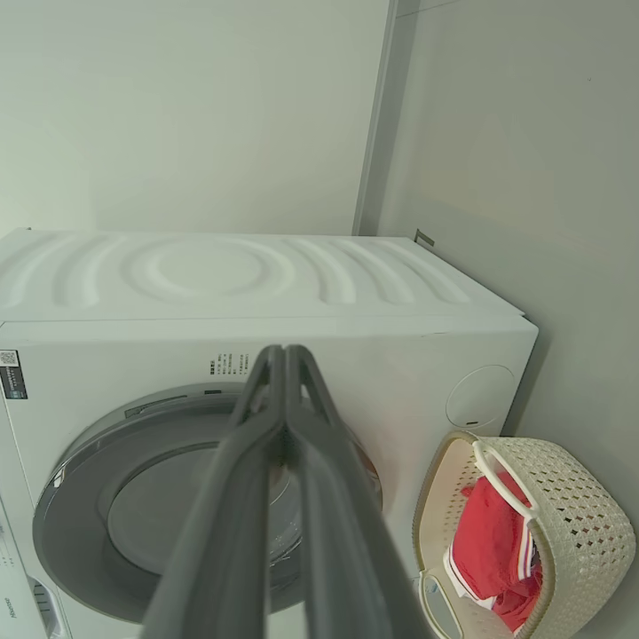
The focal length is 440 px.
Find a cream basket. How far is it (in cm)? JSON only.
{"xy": [603, 548], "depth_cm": 44.6}
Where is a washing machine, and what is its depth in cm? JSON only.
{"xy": [70, 356], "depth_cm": 49.5}
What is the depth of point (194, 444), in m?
0.569
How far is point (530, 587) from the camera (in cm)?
47.5
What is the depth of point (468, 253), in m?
0.780
